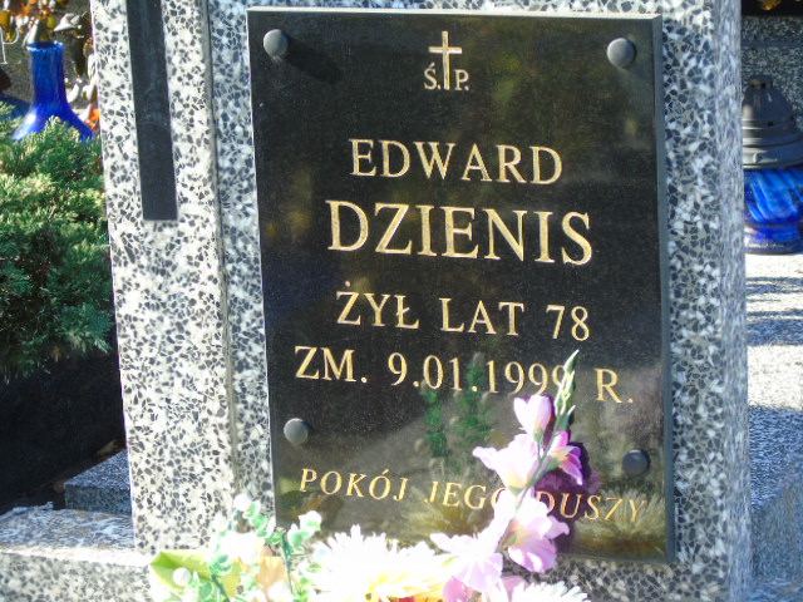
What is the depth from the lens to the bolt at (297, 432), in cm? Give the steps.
Opposite edges: (296, 417), (296, 446)
Actual size across the line of sight ≈ 2.8 cm
Size in pixels = 446 − 417 = 29 px
Focal length ≈ 2870 px
Distance = focal length × actual size ÷ size in pixels = 2870 × 2.8 ÷ 29 = 277.1 cm
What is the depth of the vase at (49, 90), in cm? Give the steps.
Opposite edges: (39, 41), (39, 132)
Actual size across the line of sight ≈ 14.6 cm
Size in pixels = 132 − 41 = 91 px
Distance = focal length × actual size ÷ size in pixels = 2870 × 14.6 ÷ 91 = 460.5 cm
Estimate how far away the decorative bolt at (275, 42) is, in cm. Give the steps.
Opposite edges: (276, 28), (276, 59)
Actual size across the line of sight ≈ 2.9 cm
Size in pixels = 59 − 28 = 31 px
Distance = focal length × actual size ÷ size in pixels = 2870 × 2.9 ÷ 31 = 268.5 cm
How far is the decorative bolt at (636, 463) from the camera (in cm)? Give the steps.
Opposite edges: (622, 463), (650, 463)
Actual size across the line of sight ≈ 2.6 cm
Size in pixels = 650 − 622 = 28 px
Distance = focal length × actual size ÷ size in pixels = 2870 × 2.6 ÷ 28 = 266.5 cm
